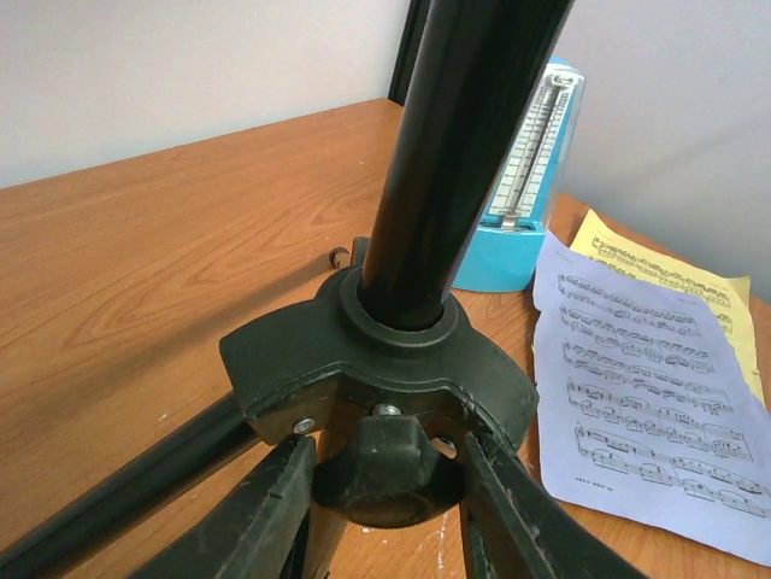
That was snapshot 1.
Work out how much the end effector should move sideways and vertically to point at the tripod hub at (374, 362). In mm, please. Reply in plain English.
3 millimetres to the left and 21 millimetres up, then it's aligned.
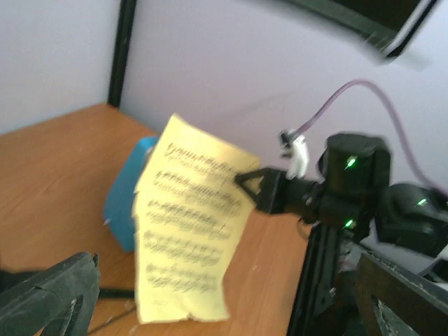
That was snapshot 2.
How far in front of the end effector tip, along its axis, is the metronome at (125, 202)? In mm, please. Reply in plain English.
325 millimetres along the approach axis.
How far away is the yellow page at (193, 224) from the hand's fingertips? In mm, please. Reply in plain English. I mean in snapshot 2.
roughly 351 millimetres
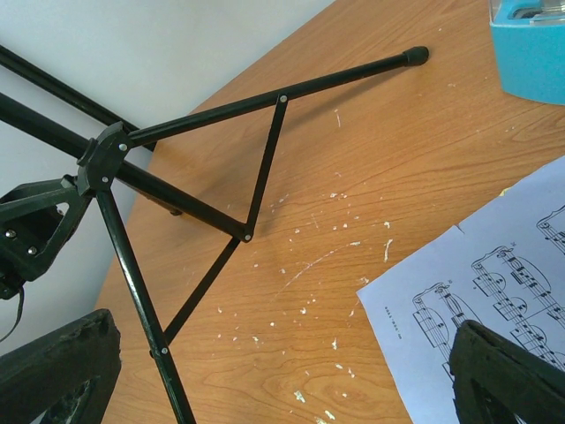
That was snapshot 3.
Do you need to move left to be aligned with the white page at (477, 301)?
no
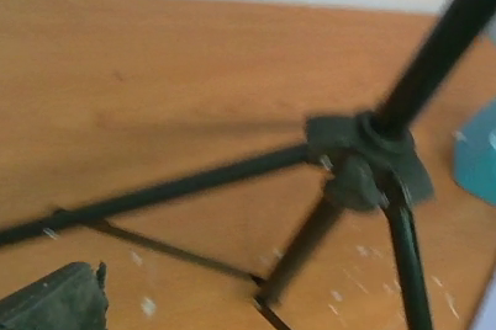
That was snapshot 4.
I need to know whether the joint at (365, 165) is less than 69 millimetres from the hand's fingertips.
no
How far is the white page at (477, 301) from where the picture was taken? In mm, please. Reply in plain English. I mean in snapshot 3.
Approximately 222 millimetres.
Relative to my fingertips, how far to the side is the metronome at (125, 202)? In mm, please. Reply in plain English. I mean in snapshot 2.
Best guess: 169 millimetres to the left.
